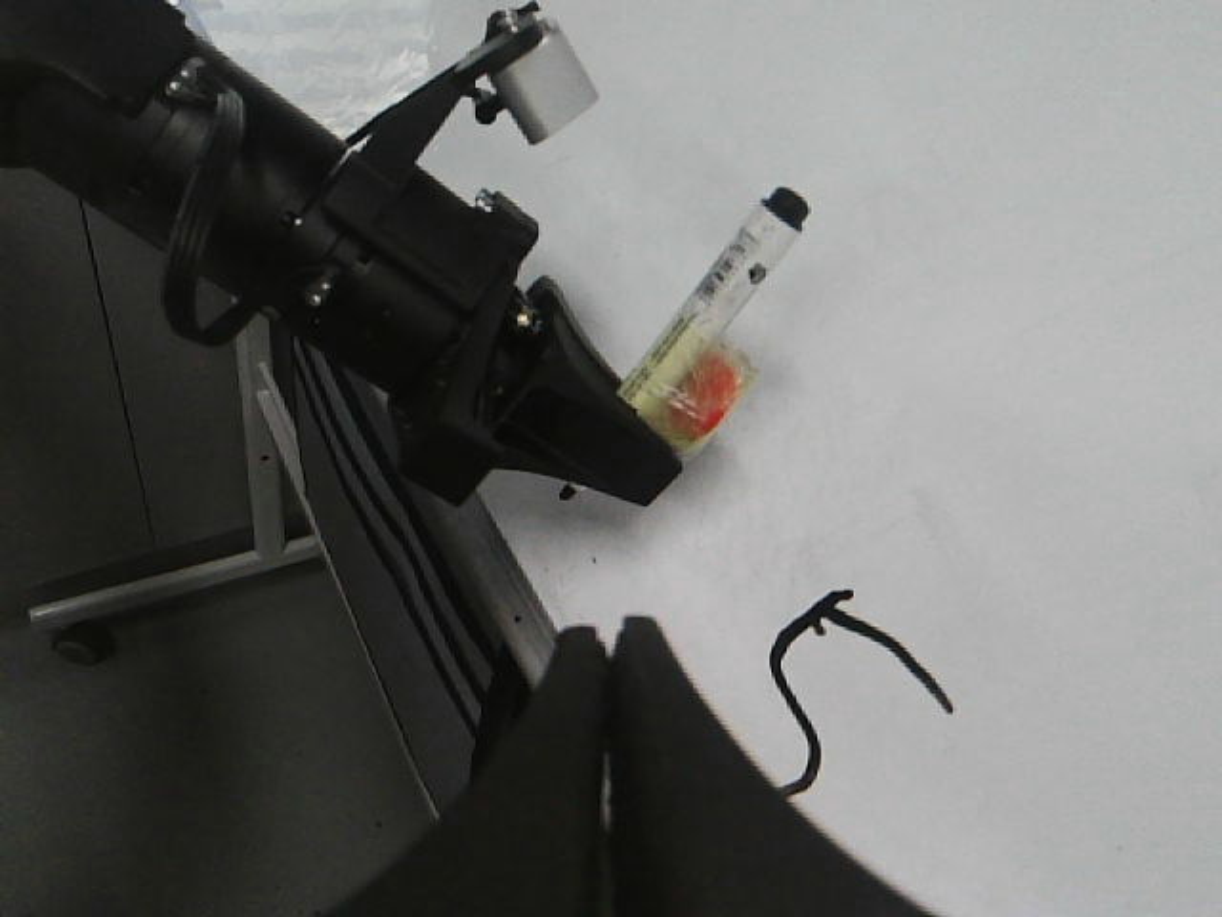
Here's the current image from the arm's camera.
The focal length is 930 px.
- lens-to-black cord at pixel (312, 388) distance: 73.7 centimeters
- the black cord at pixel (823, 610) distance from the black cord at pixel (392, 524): 39.2 centimeters
